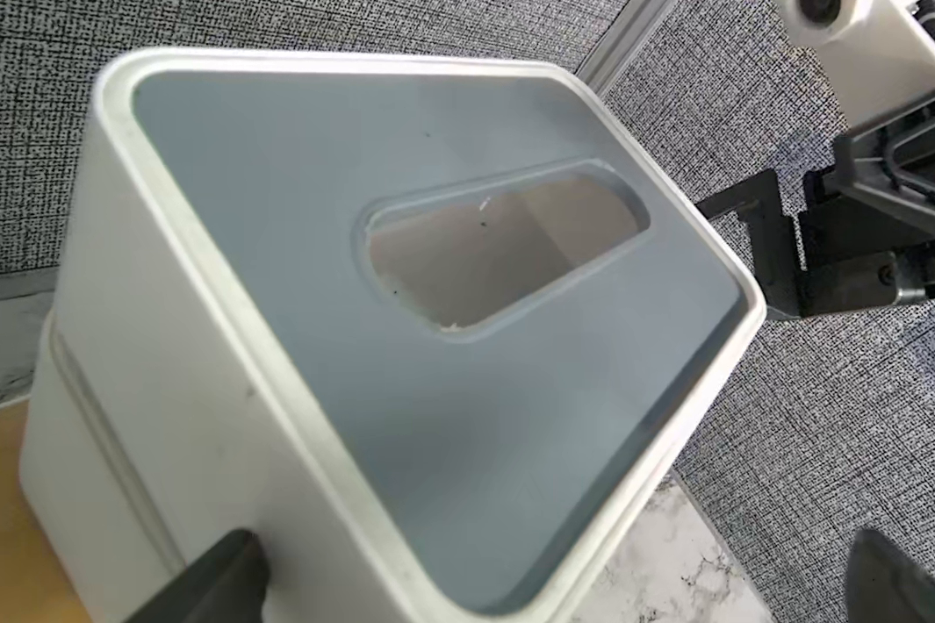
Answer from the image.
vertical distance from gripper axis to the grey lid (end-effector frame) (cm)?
Should be 0.9 cm up.
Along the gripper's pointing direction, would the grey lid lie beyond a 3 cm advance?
no
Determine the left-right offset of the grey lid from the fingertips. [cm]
About 0.9 cm to the left.
